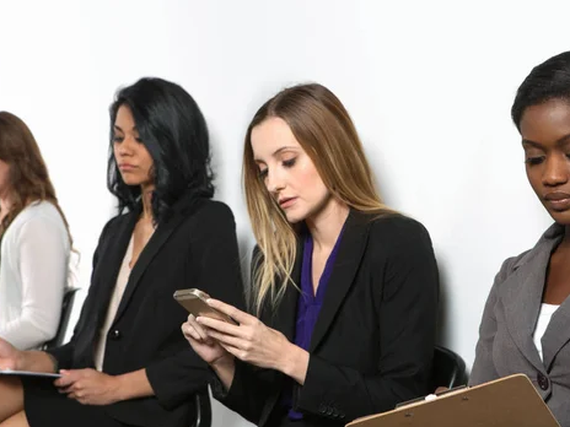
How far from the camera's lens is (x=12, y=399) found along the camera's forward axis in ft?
10.7

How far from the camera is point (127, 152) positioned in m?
3.46

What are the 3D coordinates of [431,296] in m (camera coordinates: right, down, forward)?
(0.38, 0.21, 2.61)

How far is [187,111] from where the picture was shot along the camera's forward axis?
348cm

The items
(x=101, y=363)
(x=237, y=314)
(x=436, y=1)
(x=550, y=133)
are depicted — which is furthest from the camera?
(x=101, y=363)

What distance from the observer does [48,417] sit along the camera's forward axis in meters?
3.20

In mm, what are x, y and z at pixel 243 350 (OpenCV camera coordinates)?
(-98, 326, 2427)

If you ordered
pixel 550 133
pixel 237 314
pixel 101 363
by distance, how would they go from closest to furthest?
pixel 550 133 < pixel 237 314 < pixel 101 363

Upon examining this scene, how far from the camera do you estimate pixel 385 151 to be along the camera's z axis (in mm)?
3103

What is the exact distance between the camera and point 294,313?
275 cm

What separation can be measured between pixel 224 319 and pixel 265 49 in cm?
149

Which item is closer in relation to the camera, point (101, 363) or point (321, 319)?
point (321, 319)

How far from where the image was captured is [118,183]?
146 inches

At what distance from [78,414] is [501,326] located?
155 cm

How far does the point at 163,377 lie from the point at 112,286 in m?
0.45

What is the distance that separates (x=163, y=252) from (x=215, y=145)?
0.71 metres

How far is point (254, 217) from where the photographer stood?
2.93 m

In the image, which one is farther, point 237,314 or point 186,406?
point 186,406

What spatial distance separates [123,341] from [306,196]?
0.97m

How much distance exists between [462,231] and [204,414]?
1045 mm

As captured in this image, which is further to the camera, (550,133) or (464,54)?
(464,54)

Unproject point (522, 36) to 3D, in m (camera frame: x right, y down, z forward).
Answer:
(0.61, -0.45, 2.59)

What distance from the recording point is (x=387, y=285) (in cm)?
262
